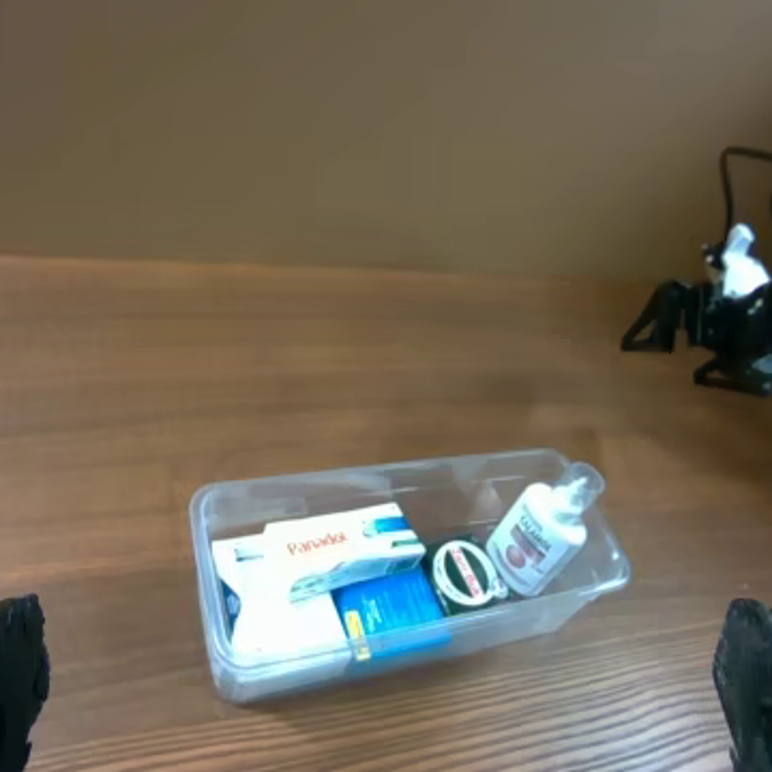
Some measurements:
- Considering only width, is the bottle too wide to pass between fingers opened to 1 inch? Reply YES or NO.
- YES
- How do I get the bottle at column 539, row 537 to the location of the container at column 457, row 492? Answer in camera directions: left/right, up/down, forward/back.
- 2.3 inches left, then 1.1 inches up, then 1.7 inches forward
